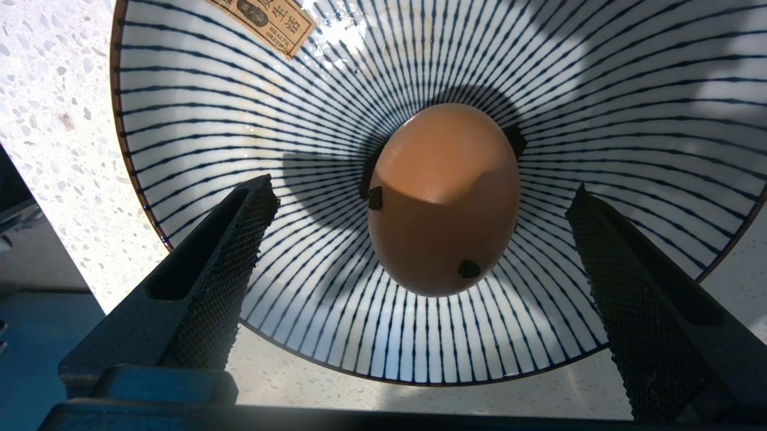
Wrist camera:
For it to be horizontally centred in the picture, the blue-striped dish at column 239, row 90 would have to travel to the right.
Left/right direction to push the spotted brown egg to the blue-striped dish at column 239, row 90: left.
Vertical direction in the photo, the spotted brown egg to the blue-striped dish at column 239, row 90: up.
